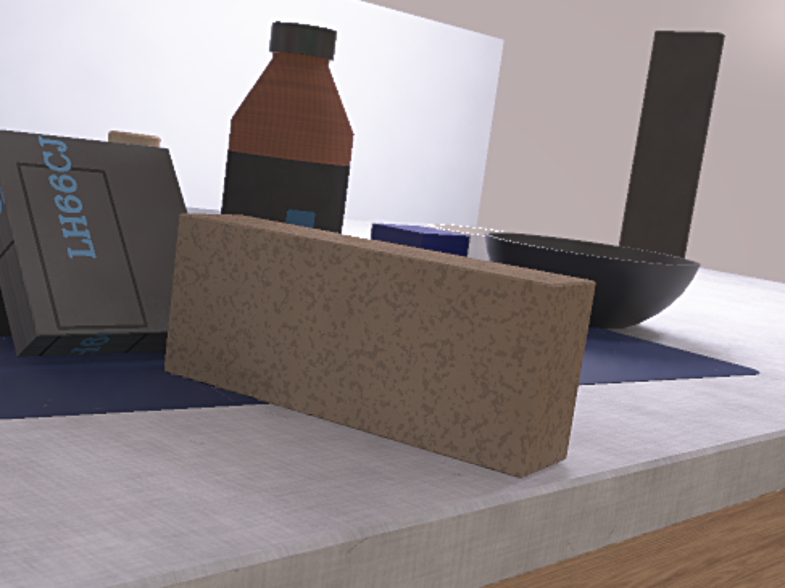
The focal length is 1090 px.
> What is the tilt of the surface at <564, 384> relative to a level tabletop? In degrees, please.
90°
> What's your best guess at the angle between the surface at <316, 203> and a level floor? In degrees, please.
90°
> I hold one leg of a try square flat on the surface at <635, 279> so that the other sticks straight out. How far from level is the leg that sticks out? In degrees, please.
22°
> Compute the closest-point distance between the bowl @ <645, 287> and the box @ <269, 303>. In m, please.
0.280 metres
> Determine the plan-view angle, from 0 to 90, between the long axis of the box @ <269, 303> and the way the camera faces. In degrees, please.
59°
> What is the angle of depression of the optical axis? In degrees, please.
7°
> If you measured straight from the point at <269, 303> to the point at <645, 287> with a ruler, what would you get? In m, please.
0.351 metres
